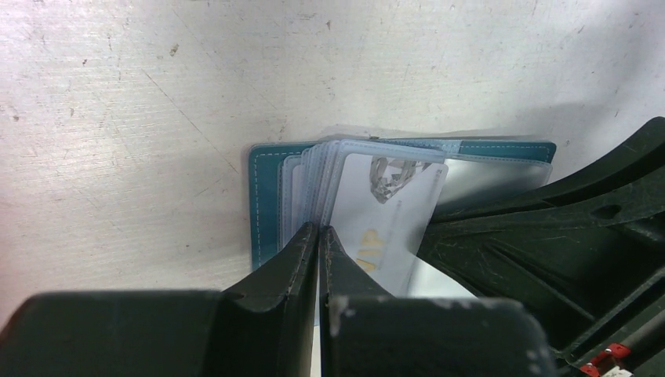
How much distance separates the camera from pixel (576, 41) in centimeters? Leave out the unit.
16.9
Depth to pixel (135, 193), please. Measure in centimeters. Leave out the unit.
12.8
closer one? pixel (22, 55) / pixel (537, 118)
pixel (22, 55)
Distance of pixel (263, 165) relative to pixel (22, 55) in centimeters? Leave out the unit.
8.0
How far away from the viewer does pixel (263, 165) sit in centimeters? Leave out the unit.
13.9
